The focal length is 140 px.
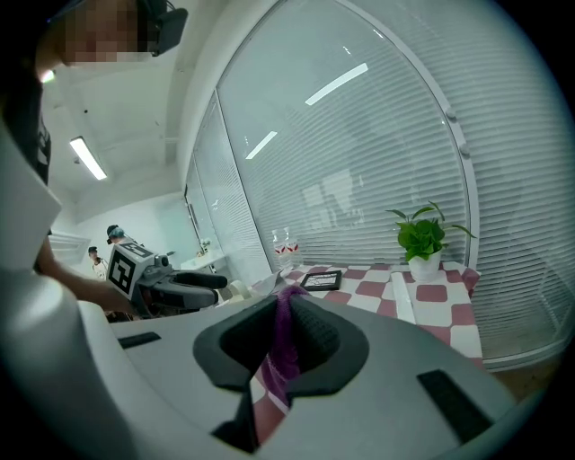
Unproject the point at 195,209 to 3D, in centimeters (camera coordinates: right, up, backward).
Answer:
(-186.7, 36.5, -248.8)

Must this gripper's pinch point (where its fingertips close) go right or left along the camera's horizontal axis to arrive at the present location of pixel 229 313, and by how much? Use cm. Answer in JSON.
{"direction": "left", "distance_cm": 2.6}

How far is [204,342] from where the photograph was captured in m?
0.04

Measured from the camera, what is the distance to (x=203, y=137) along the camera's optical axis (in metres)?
1.32

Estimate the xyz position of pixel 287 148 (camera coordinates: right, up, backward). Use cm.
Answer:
(1.0, 39.3, -62.1)

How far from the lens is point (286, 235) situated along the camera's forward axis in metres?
0.70

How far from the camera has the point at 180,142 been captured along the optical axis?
202.4cm

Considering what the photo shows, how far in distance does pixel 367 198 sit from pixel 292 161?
38.6cm

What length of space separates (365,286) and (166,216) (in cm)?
390.9

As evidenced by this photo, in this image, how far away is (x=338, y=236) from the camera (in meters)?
0.58

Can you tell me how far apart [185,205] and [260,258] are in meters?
3.11

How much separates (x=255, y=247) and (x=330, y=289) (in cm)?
77.8

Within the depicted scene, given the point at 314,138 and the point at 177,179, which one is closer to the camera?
the point at 314,138

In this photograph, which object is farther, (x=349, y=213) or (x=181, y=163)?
(x=181, y=163)

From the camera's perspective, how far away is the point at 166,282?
0.533 feet

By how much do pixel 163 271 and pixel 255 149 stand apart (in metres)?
0.82

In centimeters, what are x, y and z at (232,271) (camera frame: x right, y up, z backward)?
(-77.5, -64.1, -183.4)

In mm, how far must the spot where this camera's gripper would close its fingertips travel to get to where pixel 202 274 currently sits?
211

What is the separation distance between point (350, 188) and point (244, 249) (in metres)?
1.08

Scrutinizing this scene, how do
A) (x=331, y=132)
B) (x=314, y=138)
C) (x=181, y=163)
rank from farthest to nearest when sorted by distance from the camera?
(x=181, y=163), (x=314, y=138), (x=331, y=132)

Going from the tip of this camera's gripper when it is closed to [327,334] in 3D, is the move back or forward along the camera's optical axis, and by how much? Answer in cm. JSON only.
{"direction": "back", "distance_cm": 4.8}

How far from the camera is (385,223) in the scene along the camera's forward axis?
16.89 inches

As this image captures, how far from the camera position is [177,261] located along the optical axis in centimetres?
271.3

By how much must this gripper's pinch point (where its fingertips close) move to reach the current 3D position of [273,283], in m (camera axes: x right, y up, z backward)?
(-0.048, -0.199, -0.475)

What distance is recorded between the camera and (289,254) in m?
0.69

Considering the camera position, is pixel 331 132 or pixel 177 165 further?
pixel 177 165

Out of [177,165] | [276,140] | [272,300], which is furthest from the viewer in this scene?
[177,165]
